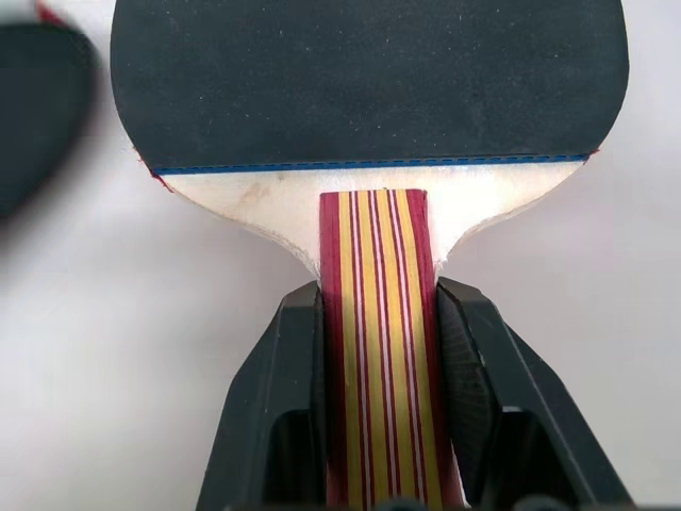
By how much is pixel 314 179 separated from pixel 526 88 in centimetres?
5.9

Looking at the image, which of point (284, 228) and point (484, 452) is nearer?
point (484, 452)

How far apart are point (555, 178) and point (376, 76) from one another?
52 mm

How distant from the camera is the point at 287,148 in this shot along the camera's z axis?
4.09 inches

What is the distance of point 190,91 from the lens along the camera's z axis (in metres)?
0.106

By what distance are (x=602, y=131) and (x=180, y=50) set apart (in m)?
0.109

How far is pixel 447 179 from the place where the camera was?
0.103 m

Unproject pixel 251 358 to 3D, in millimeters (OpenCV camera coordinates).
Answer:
(-14, 17, 68)

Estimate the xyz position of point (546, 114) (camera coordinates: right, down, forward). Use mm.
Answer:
(53, -35, 105)

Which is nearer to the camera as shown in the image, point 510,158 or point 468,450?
point 468,450

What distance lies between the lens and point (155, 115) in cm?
10.5

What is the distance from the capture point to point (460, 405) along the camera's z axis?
70mm

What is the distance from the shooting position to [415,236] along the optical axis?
93 millimetres

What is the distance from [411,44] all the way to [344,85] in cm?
2.1

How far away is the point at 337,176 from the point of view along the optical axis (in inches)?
4.02

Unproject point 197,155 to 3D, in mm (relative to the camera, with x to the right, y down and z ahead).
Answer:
(-34, -25, 104)

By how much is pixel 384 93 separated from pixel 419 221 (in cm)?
3.6

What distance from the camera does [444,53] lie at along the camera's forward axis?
0.108m

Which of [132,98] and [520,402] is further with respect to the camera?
[132,98]

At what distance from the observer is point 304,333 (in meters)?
0.070

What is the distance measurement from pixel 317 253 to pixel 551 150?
0.064 m
